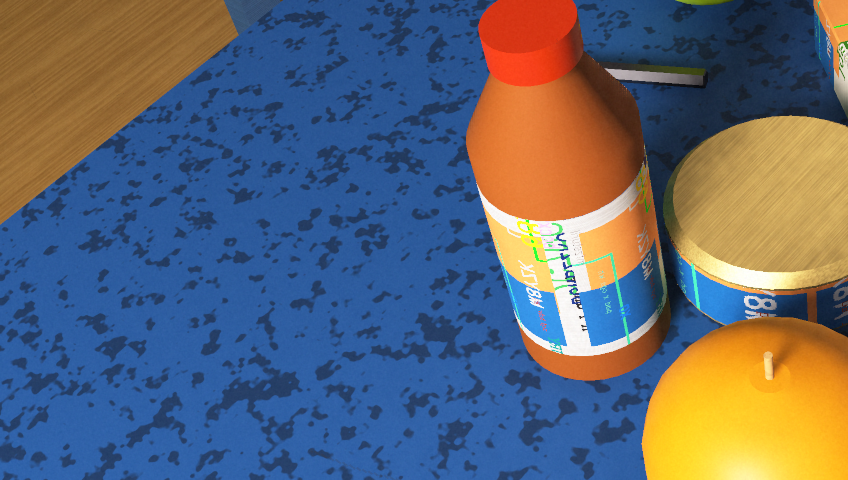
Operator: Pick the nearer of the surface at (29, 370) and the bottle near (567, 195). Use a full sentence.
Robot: Between the bottle near (567, 195) and the surface at (29, 370), the nearer to the camera turns out to be the bottle near (567, 195).
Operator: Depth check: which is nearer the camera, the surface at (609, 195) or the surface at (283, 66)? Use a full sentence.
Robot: Of the surface at (283, 66) and the surface at (609, 195), the one nearer the lens is the surface at (609, 195).
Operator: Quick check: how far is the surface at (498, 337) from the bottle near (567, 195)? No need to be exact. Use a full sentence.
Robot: distance from the surface at (498, 337) to the bottle near (567, 195) is roughly 4 in
